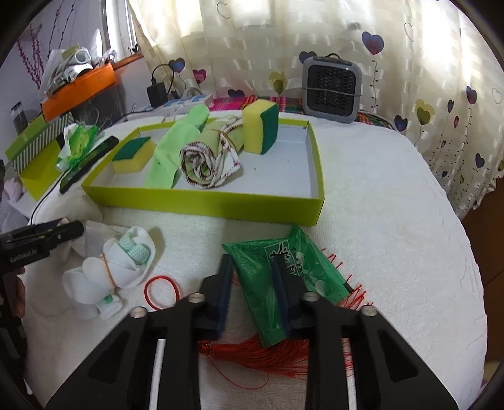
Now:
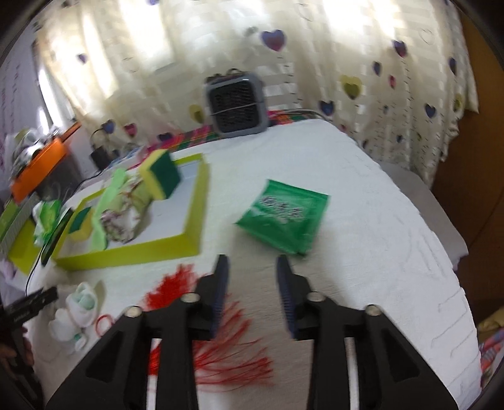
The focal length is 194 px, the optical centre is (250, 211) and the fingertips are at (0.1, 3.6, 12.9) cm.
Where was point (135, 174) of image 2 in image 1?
[224, 116]
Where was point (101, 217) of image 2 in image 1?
[188, 148]
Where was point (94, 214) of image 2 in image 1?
[158, 146]
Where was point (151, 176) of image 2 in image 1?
[259, 123]
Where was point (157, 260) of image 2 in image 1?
[257, 219]
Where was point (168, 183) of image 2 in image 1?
[268, 138]
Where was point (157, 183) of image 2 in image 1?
[261, 133]
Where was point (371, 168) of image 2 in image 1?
[442, 194]
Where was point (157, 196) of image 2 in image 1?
[251, 147]
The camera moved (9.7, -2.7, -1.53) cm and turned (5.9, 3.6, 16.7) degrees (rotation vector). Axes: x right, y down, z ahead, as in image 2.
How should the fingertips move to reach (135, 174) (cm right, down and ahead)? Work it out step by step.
Match in image 1: (224, 116)
Lens distortion: too large to triangulate
Depth ≈ 25.3 cm
Right of the camera ≈ -17.4 cm
Down from the camera ≈ -5.7 cm
Offset = (right, down, depth) - fingertips = (-17.4, -5.7, 25.3) - (0.1, 3.6, 12.9) = (-17.5, -9.3, 12.4) cm
Would the fingertips close on that exact spot? no
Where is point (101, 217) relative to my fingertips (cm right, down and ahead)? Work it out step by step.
Match in image 1: (188, 148)
Lens distortion: too large to triangulate
Depth ≈ 18.2 cm
Right of the camera ≈ -17.9 cm
Down from the camera ≈ 0.7 cm
Offset = (right, down, depth) - fingertips = (-17.9, 0.7, 18.2) - (0.1, 3.6, 12.9) = (-18.0, -2.9, 5.3) cm
Would the fingertips close on that exact spot? no
